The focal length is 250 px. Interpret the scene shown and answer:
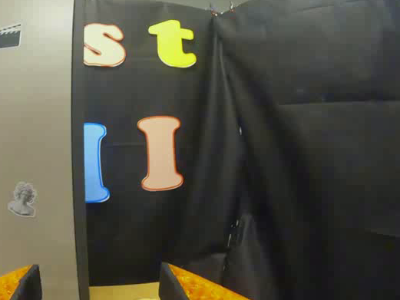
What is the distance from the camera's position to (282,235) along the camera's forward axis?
2.540 feet

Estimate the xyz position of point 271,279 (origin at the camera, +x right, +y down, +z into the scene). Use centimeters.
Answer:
(31.4, 50.8, 77.1)

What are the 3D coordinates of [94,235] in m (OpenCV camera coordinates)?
(-0.428, 0.423, 0.915)

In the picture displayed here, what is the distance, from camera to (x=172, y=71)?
1068 millimetres

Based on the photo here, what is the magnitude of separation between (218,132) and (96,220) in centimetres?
68.1

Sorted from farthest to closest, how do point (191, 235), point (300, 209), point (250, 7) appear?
1. point (191, 235)
2. point (250, 7)
3. point (300, 209)

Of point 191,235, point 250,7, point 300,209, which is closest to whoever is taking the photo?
point 300,209

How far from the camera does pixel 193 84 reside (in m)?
1.116

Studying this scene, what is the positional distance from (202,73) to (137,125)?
433mm

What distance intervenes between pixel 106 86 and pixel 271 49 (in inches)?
26.84

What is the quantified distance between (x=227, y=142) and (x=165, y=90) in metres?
0.366

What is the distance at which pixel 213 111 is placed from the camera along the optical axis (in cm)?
108.1

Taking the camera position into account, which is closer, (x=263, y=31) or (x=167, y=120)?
(x=263, y=31)

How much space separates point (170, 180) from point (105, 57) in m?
0.666

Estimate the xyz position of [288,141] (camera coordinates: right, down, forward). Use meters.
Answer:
(0.303, -0.035, 0.792)

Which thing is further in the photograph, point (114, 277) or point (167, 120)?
point (167, 120)

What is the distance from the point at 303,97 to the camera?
2.423ft

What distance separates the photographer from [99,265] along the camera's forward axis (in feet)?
2.734

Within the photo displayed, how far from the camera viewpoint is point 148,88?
1013 mm

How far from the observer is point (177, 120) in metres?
1.077

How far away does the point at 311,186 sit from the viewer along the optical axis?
0.714m

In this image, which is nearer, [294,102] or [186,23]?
[294,102]

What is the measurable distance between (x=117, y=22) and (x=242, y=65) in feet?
1.899
